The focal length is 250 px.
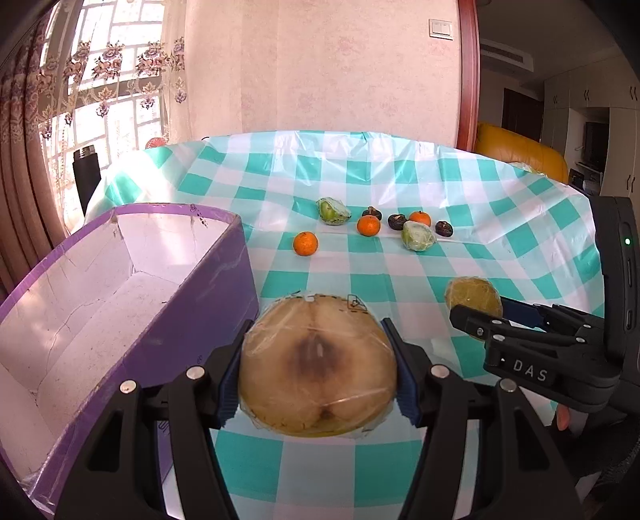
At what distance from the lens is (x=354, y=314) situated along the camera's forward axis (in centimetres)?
10.2

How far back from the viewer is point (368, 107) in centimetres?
80.8

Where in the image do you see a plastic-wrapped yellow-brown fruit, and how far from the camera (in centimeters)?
(318, 364), 8.3 centimeters

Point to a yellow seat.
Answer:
(520, 152)

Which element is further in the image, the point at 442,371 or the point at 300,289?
the point at 300,289

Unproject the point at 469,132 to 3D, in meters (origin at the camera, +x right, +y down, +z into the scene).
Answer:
(0.535, -0.468, 0.671)

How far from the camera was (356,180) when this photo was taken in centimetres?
52.9

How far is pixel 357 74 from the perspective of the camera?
2.450 feet

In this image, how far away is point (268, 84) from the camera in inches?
33.66

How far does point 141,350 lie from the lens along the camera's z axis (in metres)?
0.101

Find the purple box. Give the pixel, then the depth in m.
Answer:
(120, 320), 0.244 m

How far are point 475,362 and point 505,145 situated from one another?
1448mm

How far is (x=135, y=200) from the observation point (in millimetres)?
307

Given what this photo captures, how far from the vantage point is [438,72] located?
608 millimetres

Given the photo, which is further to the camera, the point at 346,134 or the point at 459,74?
the point at 459,74

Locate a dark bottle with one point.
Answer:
(86, 176)

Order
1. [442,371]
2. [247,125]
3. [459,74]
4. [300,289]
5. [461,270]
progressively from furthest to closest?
[247,125] > [459,74] > [461,270] > [300,289] > [442,371]

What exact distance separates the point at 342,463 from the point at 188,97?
1.326 meters

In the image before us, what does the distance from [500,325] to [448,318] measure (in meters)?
0.156

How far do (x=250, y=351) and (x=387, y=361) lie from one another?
0.174ft

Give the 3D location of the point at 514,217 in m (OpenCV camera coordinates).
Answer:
(0.396, -0.093, 0.380)
